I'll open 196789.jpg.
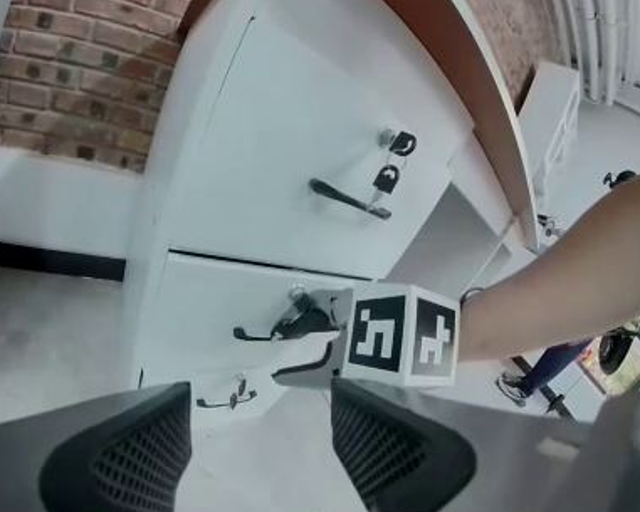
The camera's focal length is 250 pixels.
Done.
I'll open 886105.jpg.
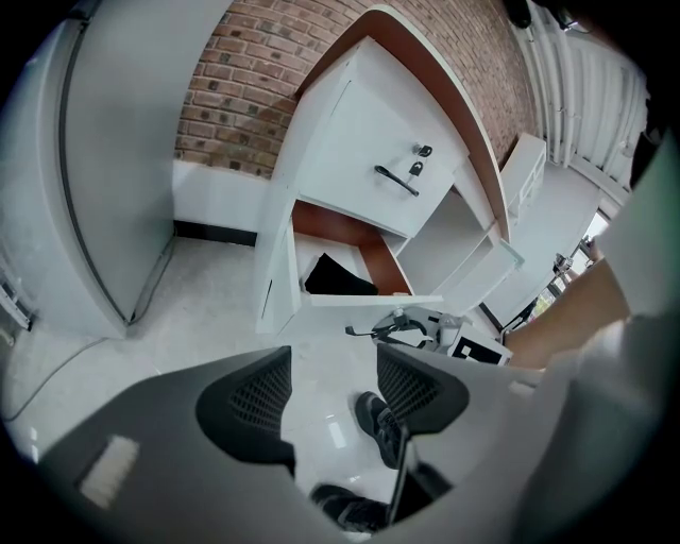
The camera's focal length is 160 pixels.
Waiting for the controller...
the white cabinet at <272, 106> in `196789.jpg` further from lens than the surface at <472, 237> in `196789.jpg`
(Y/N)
N
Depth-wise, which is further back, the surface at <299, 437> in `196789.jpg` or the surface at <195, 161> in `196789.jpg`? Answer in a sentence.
Between the surface at <299, 437> in `196789.jpg` and the surface at <195, 161> in `196789.jpg`, the more distant from the lens is the surface at <299, 437> in `196789.jpg`.
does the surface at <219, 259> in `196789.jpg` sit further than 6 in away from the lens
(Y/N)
Y
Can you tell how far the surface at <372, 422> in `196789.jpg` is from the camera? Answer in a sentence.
From where the picture was taken, the surface at <372, 422> in `196789.jpg` is about 2.8 in away.
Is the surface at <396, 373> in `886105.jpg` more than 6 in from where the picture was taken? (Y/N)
N
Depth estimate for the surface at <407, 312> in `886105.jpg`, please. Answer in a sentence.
The z-distance from the camera to the surface at <407, 312> in `886105.jpg` is 9.0 in.
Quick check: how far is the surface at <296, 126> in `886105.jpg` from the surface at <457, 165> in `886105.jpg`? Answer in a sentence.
The surface at <457, 165> in `886105.jpg` lies at a distance from the surface at <296, 126> in `886105.jpg` of about 16.2 in.
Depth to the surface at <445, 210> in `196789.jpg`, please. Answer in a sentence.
In camera coordinates, the surface at <445, 210> in `196789.jpg` has a depth of 31.4 in.
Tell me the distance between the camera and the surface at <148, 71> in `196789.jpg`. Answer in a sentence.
Relative to the camera, the surface at <148, 71> in `196789.jpg` sits at a depth of 17.4 in.
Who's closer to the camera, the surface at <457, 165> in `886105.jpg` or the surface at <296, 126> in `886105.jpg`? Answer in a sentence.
The surface at <457, 165> in `886105.jpg` and the surface at <296, 126> in `886105.jpg` differ in depth, and the closer of them is the surface at <457, 165> in `886105.jpg`.
